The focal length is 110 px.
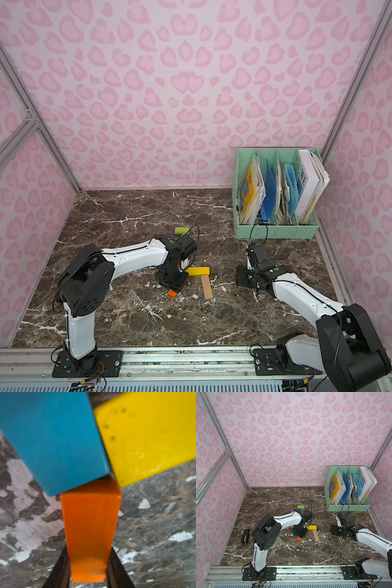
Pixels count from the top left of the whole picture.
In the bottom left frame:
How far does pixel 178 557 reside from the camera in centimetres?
12.0

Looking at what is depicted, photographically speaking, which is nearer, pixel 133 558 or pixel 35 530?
pixel 35 530

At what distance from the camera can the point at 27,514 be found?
70 millimetres

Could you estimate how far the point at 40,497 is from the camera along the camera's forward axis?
64 mm

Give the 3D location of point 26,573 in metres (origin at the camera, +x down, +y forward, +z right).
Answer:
(0.082, 0.108, -0.075)

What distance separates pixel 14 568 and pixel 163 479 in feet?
0.49

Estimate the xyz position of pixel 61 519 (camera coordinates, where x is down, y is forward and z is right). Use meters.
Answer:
(0.019, 0.075, -0.026)

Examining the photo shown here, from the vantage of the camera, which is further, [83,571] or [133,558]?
[133,558]

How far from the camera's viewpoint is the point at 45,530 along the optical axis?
0.08 m

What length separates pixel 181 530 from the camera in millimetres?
96

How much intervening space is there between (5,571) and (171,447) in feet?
0.54

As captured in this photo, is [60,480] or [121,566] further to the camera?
[121,566]

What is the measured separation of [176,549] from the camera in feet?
0.37

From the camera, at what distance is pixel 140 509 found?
0.08m

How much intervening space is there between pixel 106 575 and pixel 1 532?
8.8 centimetres

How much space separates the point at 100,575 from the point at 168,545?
6.7cm

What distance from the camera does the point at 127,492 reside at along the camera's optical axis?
0.229 feet
